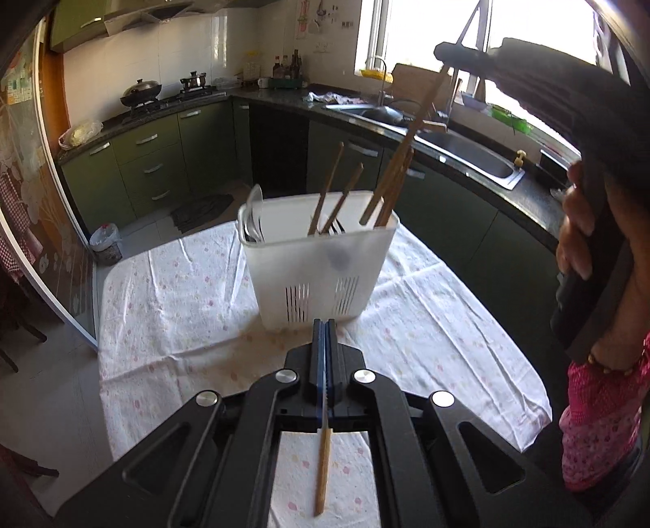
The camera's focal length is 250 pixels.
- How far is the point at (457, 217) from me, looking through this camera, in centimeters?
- 63.4 centimeters or so.
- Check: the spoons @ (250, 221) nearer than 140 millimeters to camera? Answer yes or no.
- no
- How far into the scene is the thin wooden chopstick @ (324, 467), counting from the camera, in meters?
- 0.199 meters, roughly.
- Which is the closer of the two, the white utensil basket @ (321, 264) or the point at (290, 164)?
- The white utensil basket @ (321, 264) is closer.
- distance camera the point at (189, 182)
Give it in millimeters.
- It's 1588 millimeters away.
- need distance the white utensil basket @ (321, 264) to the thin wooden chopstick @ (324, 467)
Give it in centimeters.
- Around 21.4 centimeters.
